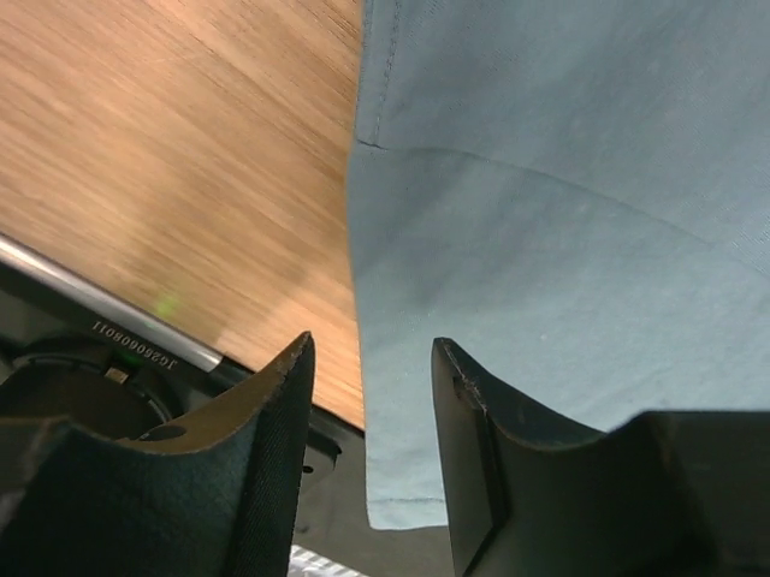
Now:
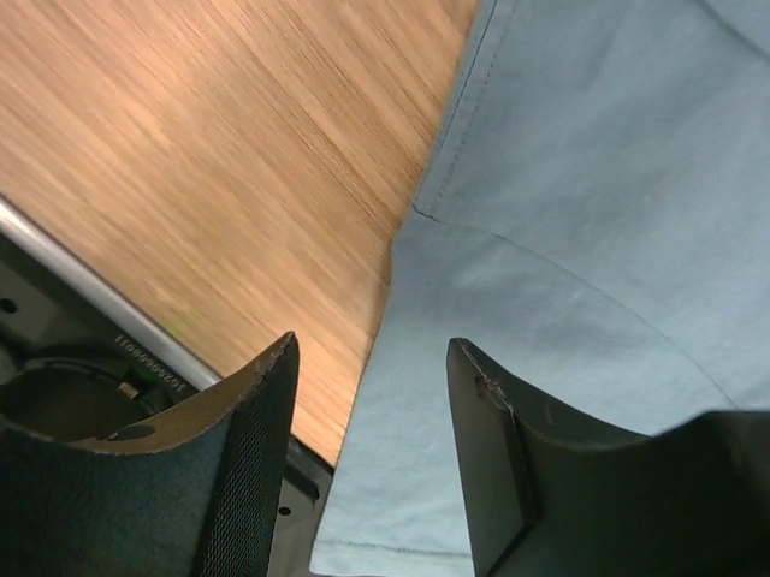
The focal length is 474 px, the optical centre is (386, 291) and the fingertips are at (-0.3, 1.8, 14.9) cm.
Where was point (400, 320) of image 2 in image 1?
[374, 268]
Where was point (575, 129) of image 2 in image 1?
out of view
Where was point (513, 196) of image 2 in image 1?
[472, 99]
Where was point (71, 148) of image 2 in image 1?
out of view
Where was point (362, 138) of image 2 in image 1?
[274, 60]
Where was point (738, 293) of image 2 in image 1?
out of view
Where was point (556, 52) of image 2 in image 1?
out of view
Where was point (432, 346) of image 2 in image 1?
[417, 295]
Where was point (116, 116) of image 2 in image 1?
[6, 91]
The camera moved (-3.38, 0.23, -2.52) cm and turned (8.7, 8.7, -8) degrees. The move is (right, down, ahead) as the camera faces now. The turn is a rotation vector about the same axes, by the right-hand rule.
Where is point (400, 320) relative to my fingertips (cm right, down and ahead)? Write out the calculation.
Same point in image 1: (374, 268)
Lens distortion: small
With the camera's turn undone = (374, 268) rotated by (-8.7, -8.7, 8) degrees = (299, 334)
Shift in x = 299 − 400 = -101 px
Pixels from centre = 299 − 386 = -87 px
Depth = (focal length × move right − pixels from centre × move ahead) ÷ shift = (474 × (-3.38) − (-87) × (-2.52)) ÷ (-101) = (-1602.12 − 219.24) ÷ (-101) = -1821.36 ÷ (-101) = 18.0 cm
Right of the camera = (x − centre x) × depth ÷ focal length = (400 − 386) × 18.0 ÷ 474 = 0.5 cm
Down from the camera = (y − centre y) × depth ÷ focal length = (320 − 291) × 18.0 ÷ 474 = 1.1 cm
From the fingertips = (right, down, depth) − fingertips = (0.5, 1.1, 18.0) − (-0.3, 1.8, 14.9) = (0.8, -0.7, 3.1) cm
Between the fingers? no
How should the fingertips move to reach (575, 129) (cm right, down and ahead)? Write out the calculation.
Same point in image 1: out of view, so can't triangulate
Depth ≈ 15.0 cm
Right of the camera = (x − centre x) × depth ÷ focal length = (575 − 386) × 15.0 ÷ 474 = 6.0 cm
Down from the camera = (y − centre y) × depth ÷ focal length = (129 − 291) × 15.0 ÷ 474 = -5.1 cm
From the fingertips = (right, down, depth) − fingertips = (6.0, -5.1, 15.0) − (-0.3, 1.8, 14.9) = (6.3, -6.9, 0.1) cm
Between the fingers? no
